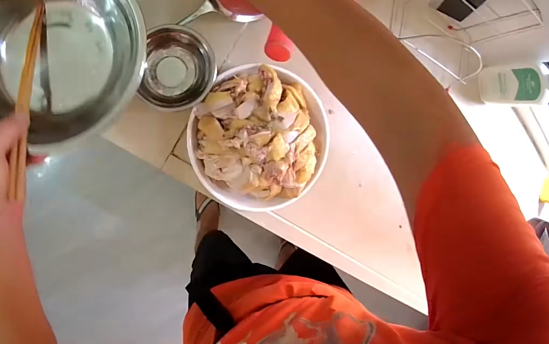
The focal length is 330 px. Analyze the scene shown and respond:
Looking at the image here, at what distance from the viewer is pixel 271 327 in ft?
1.208

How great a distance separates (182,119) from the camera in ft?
1.654

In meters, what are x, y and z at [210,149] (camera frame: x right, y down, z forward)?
(-0.094, -0.034, 0.479)

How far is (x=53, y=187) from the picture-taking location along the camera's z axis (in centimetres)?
114.4

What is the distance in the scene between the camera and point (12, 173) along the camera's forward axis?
24.1 centimetres

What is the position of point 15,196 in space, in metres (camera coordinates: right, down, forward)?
(-0.240, 0.026, 0.242)

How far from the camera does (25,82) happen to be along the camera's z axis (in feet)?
0.861

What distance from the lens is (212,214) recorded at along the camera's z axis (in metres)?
1.285

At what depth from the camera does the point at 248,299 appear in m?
0.474

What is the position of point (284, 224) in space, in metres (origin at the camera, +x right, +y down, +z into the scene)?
(0.018, 0.091, 0.584)

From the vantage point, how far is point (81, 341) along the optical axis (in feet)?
4.382

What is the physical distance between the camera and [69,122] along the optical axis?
33.7cm
